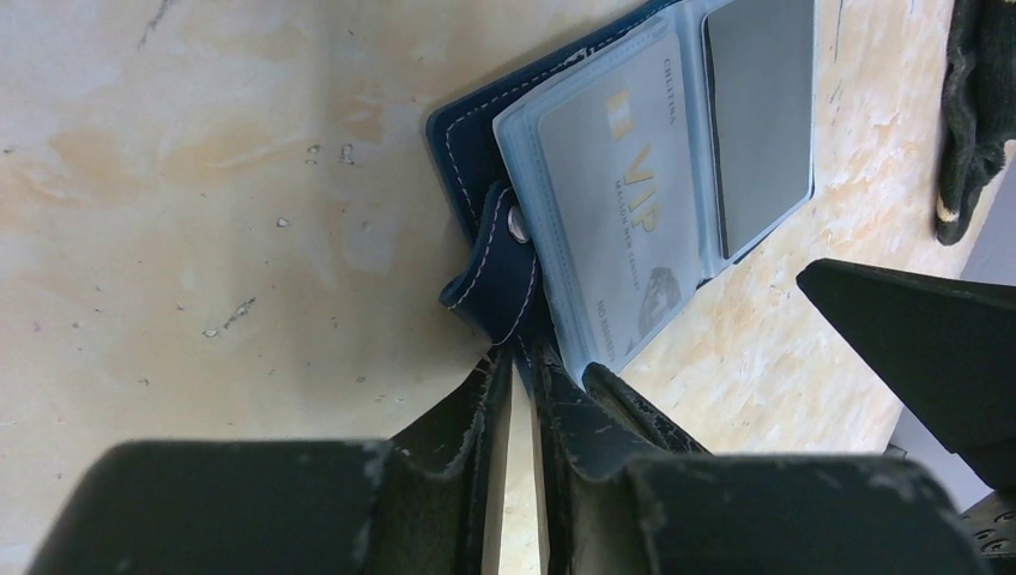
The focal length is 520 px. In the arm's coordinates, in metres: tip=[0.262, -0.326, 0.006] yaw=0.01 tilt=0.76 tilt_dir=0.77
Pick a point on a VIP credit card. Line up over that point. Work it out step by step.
VIP credit card: pixel (611, 134)
Spot straight below the gripper: (516, 354)
Error right in the picture ≈ 0.024 m
Error up in the picture ≈ 0.061 m
Picture right, in the arm's axes = (cos(yaw), sin(yaw)) = (cos(0.01), sin(0.01)) = (1.000, 0.010)
Picture up, in the arm's axes = (-sin(yaw), cos(yaw)) = (-0.010, 1.000)
Move = error right × picture right + error up × picture up = 0.024 × (1.000, 0.010) + 0.061 × (-0.010, 1.000) = (0.023, 0.061) m
New position = tip + move = (0.262, -0.326) + (0.023, 0.061) = (0.285, -0.265) m
Distance to move = √(0.023² + 0.061²) = 0.065 m
Lined up before the move (within 0.02 m)? 0.065 ≥ 0.02, so no
